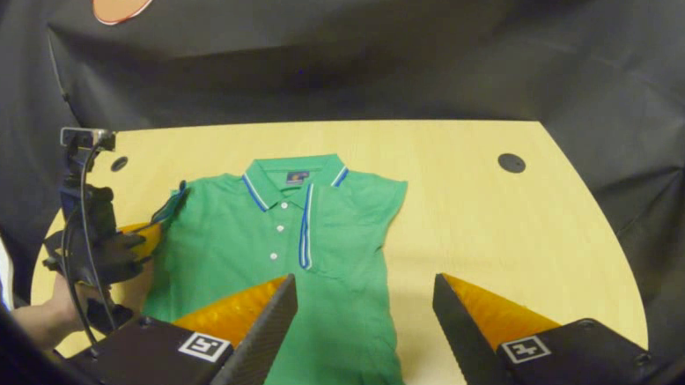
Camera distance of the shirt seen at (x=321, y=328)?

28.5 cm

Determine whether pixel (x=270, y=106) is positioned at a distance of less than 28 cm from the camera.

No

Which is more close to camera, the wooden table seen at (x=506, y=231) or pixel (x=371, y=336)?

Pixel (x=371, y=336)

Find out if pixel (x=484, y=144) is farther than 70 cm from the camera

No

What is the depth value of pixel (x=408, y=169)?

44.8 cm

How far into the scene is pixel (x=337, y=207), counting from the camera?

39.2 cm

Pixel (x=453, y=83) or pixel (x=509, y=265): which one is nearer the camera?

Pixel (x=509, y=265)

Not the pixel distance, the real one: how far is the shirt seen at (x=321, y=328) from pixel (x=408, y=169)?

30.2 cm

